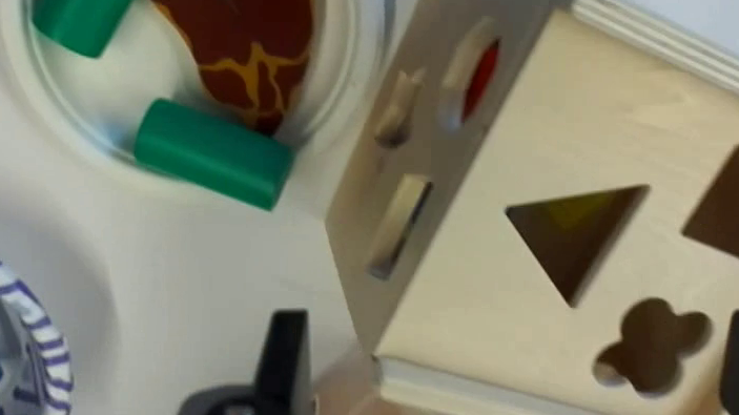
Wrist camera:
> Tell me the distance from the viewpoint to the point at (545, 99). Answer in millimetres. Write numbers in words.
two hundred twenty-six millimetres
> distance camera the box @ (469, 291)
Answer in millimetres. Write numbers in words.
two hundred fifty-one millimetres
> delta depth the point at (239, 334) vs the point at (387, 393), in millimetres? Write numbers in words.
one hundred thirty-six millimetres
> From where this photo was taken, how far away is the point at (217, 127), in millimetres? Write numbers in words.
three hundred eighteen millimetres
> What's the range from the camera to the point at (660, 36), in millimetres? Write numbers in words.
two hundred sixteen millimetres
